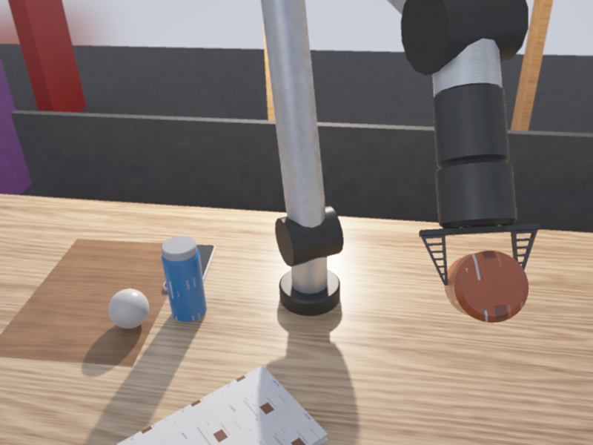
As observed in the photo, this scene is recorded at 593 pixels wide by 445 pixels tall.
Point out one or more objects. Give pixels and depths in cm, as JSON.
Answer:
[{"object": "jar", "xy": [487, 286], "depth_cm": 50.7}]

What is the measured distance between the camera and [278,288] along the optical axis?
108.2 cm

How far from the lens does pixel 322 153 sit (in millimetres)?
1411

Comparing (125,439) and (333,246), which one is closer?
(125,439)

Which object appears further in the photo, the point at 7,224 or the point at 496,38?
the point at 7,224

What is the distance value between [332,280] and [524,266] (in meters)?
0.517

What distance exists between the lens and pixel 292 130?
0.892m

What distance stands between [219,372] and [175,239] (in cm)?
22.8

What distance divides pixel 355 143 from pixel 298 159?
50.1 cm

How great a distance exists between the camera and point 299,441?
30.74 inches

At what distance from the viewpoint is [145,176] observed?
1534mm

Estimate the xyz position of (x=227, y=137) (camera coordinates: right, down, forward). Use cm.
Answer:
(-16.9, -20.9, 143.1)

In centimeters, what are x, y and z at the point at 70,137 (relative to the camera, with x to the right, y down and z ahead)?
(-58.5, -22.0, 151.0)

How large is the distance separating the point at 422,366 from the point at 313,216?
0.290m

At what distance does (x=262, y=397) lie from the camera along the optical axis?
847mm

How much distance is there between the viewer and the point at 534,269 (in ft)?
3.642

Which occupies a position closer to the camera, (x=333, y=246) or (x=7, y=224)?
(x=333, y=246)

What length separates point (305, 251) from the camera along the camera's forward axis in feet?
3.101
